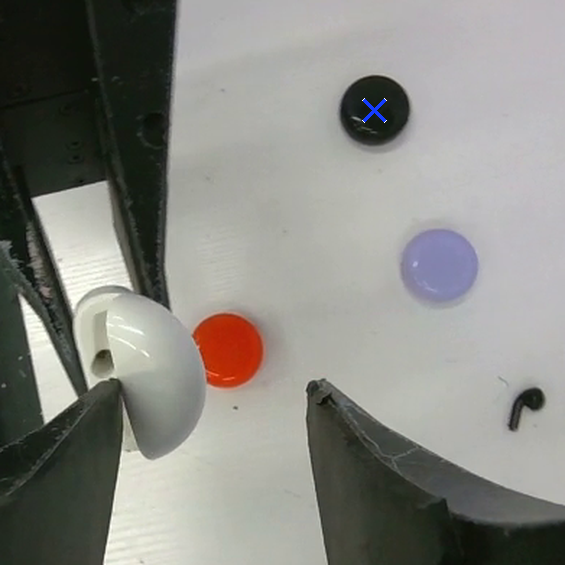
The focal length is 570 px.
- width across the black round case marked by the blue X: 0.05m
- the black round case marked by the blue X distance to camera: 0.38m
